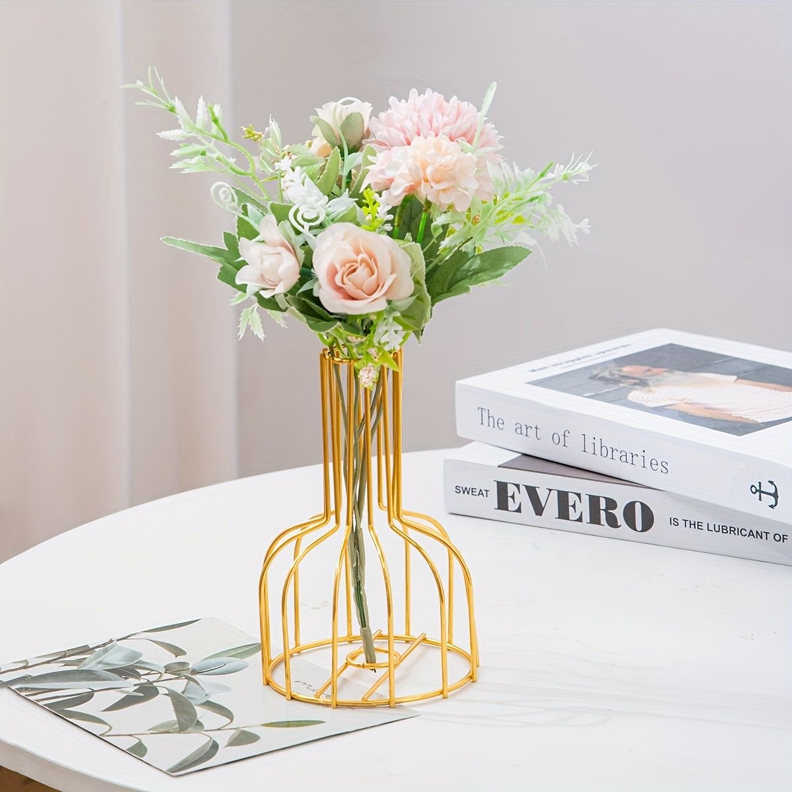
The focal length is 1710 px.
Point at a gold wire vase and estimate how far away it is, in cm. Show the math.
Pixel: (344, 567)
Endpoints: (351, 362), (376, 704)
Apparent size = √((376 − 351)² + (704 − 362)²) = 343 px
Actual size ≈ 20.8 cm
Distance = focal length × actual size / apparent size = 1710 × 20.8 / 343 = 103.7 cm
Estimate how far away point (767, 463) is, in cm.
117.6
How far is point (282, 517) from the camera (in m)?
1.36
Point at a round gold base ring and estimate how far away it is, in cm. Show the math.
Pixel: (385, 665)
Endpoints: (268, 674), (472, 670)
Apparent size = √((472 − 268)² + (674 − 670)²) = 204 px
Actual size ≈ 12.3 cm
Distance = focal length × actual size / apparent size = 1710 × 12.3 / 204 = 103.1 cm
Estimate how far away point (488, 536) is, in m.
1.29
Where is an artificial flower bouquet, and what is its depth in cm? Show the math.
Pixel: (367, 213)
Endpoints: (167, 238), (585, 222)
Apparent size = √((585 − 167)² + (238 − 222)²) = 418 px
Actual size ≈ 22.7 cm
Distance = focal length × actual size / apparent size = 1710 × 22.7 / 418 = 92.9 cm
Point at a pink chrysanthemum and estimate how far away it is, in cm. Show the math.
Pixel: (431, 123)
Endpoints: (372, 118), (494, 127)
Apparent size = √((494 − 372)² + (127 − 118)²) = 122 px
Actual size ≈ 6.6 cm
Distance = focal length × actual size / apparent size = 1710 × 6.6 / 122 = 92.5 cm
